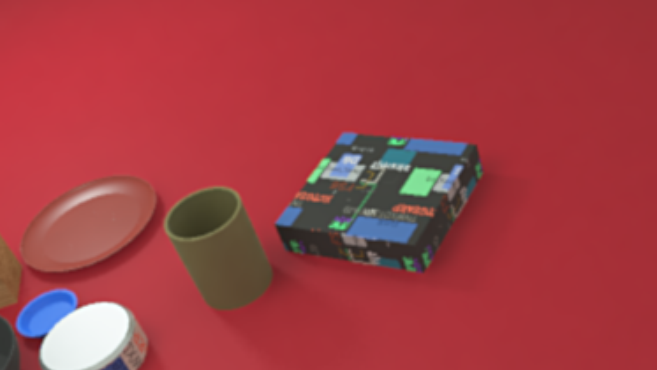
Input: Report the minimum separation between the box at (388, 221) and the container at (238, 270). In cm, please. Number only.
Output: 1.9
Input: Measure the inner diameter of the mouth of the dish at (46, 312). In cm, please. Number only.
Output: 5.2
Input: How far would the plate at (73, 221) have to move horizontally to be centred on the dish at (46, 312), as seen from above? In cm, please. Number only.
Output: 12.8
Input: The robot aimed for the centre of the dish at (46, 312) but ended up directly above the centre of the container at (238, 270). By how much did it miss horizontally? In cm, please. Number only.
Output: 18.1
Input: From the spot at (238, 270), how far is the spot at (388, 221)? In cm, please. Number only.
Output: 13.4
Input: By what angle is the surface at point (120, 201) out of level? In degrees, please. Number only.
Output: 1
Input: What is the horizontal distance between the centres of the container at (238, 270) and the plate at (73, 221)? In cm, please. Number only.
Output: 21.3
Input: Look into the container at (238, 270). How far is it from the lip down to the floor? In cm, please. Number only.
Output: 7.8
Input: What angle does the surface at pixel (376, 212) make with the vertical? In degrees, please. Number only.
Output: 90
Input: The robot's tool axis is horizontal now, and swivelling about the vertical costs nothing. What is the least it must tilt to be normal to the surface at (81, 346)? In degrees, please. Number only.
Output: 90
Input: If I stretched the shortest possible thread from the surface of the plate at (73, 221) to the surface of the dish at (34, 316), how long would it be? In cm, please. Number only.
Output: 2.7
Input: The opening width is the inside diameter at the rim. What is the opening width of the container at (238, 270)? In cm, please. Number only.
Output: 6.3
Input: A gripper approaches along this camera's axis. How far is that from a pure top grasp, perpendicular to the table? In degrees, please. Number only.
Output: 54
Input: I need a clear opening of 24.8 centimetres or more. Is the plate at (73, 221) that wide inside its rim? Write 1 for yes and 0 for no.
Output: 0
